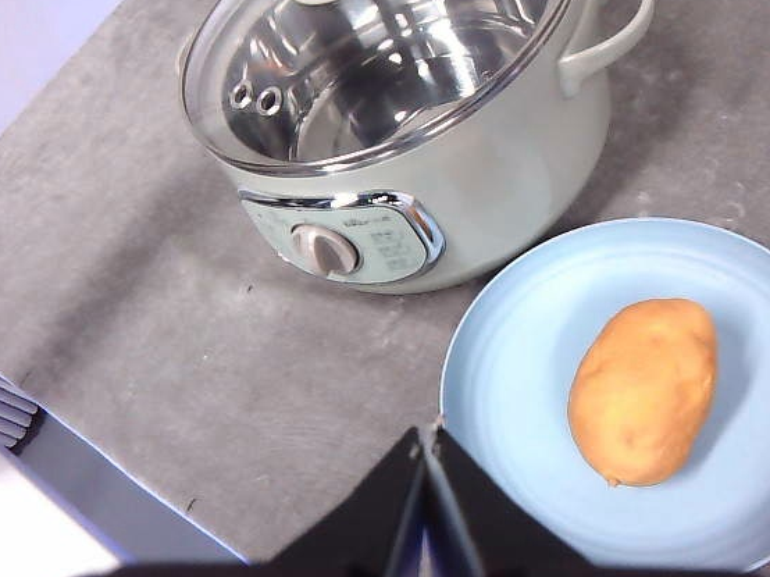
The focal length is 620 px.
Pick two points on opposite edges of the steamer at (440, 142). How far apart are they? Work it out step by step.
Real span ~ 23.5 cm
Edge pixels: (202, 142), (603, 142)
Span in pixels = 603 - 202 = 401 px
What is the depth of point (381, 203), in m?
0.322
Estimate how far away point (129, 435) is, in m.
0.447
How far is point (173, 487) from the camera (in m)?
0.413
